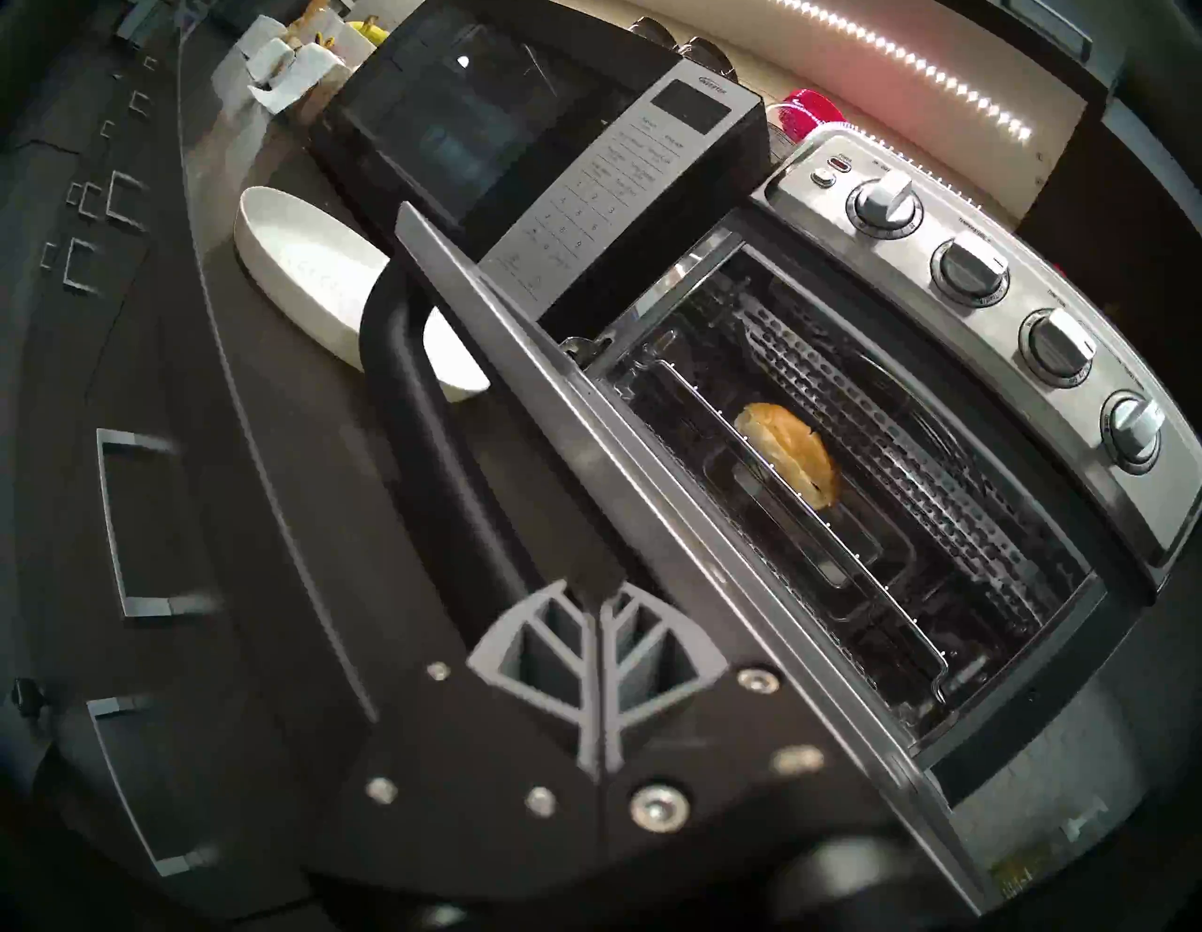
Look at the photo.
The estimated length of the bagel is 9.7 centimetres.
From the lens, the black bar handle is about 16.7 centimetres away.
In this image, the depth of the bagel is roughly 32.3 centimetres.
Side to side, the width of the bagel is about 3.9 centimetres.
